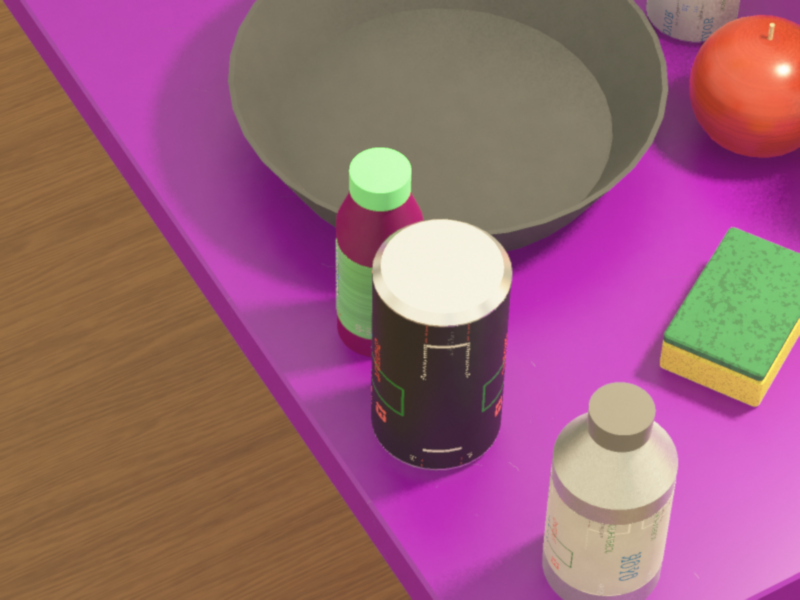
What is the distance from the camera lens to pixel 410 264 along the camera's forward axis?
1.206 meters

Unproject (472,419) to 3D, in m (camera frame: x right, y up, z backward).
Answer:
(0.035, -0.058, -1.250)

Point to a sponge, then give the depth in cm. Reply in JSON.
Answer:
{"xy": [737, 318], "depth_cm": 131.0}

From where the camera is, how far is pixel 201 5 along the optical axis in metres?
1.492

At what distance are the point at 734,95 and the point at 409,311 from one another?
10.92 inches

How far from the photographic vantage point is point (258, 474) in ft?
7.106

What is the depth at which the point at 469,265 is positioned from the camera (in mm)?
1206

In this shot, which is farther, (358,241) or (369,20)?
(369,20)

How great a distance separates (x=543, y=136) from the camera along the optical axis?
142.3cm

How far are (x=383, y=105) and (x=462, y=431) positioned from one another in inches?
10.04

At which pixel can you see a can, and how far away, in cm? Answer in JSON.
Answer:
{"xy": [439, 343], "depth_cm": 119.8}

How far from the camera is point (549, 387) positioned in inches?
51.75

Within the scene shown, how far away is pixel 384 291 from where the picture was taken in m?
1.197

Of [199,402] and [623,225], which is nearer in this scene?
[623,225]

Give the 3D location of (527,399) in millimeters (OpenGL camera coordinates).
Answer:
(65, -51, -1309)

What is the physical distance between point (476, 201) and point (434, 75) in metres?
0.098

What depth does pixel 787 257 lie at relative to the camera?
133.7 centimetres

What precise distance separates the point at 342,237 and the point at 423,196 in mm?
134

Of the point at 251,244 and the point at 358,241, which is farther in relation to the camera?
the point at 251,244
